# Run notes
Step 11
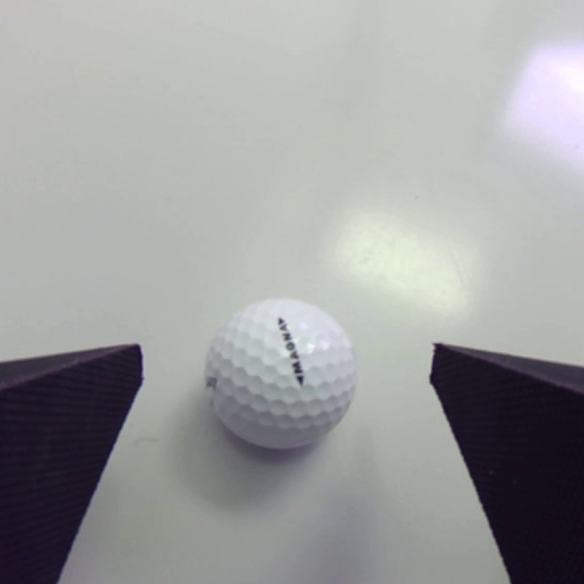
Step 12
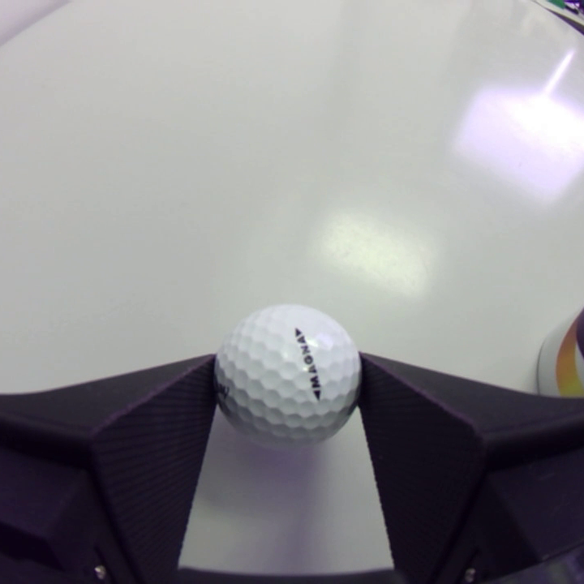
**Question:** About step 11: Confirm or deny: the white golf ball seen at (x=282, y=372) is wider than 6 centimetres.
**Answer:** No

